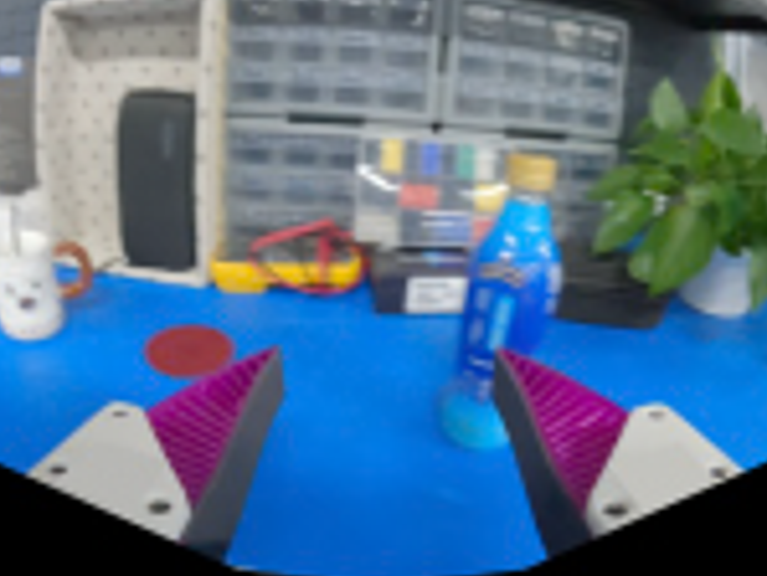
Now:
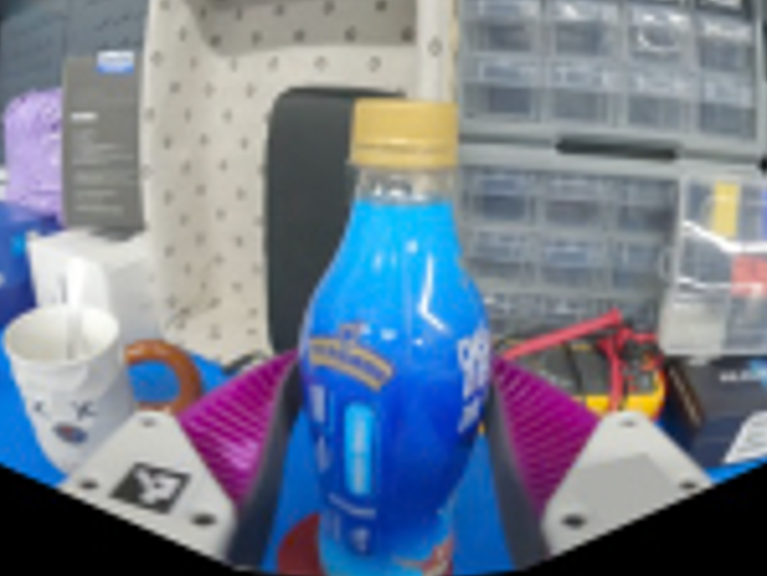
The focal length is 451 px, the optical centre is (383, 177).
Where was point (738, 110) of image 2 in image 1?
[411, 93]
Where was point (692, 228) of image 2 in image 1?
[366, 168]
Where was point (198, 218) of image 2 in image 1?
[68, 175]
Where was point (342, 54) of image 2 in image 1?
[158, 64]
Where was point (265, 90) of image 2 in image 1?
[110, 86]
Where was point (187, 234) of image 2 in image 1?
[63, 186]
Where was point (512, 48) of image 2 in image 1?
[261, 58]
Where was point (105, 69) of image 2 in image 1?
[2, 71]
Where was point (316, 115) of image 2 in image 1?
[144, 108]
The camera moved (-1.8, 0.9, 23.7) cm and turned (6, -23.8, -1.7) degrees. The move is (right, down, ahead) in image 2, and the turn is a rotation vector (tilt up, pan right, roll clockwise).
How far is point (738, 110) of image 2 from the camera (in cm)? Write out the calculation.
Same point in image 1: (411, 93)
Lens distortion: too large to triangulate
Depth by eye ≈ 26.9 cm
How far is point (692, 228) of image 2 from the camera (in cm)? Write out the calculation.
Same point in image 1: (366, 168)
Lens distortion: too large to triangulate
Depth by eye ≈ 25.7 cm
